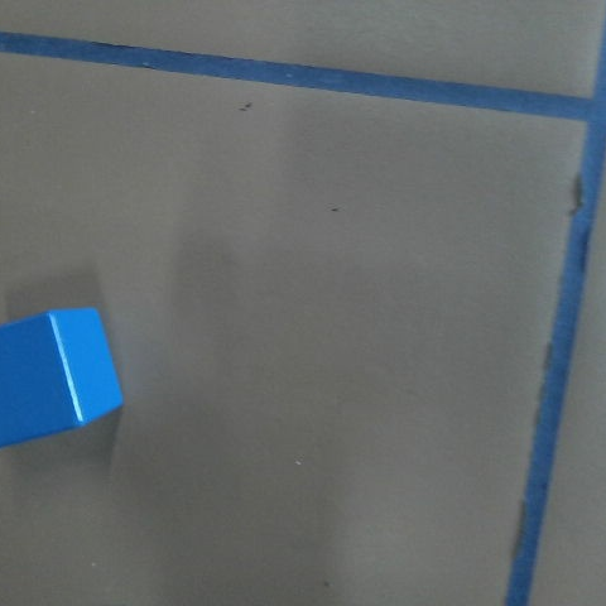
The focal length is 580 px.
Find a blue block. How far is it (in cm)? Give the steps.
Pixel: (35, 375)
Edge pixels: (21, 319), (53, 432)
Apparent size = √((53 − 21)² + (432 − 319)²) = 117 px
True size ≈ 4.9 cm
Distance = focal length × true size ÷ apparent size = 580 × 4.9 ÷ 117 = 24.3 cm
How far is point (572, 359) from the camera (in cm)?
26.2
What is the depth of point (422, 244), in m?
0.270
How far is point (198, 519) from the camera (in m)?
0.286
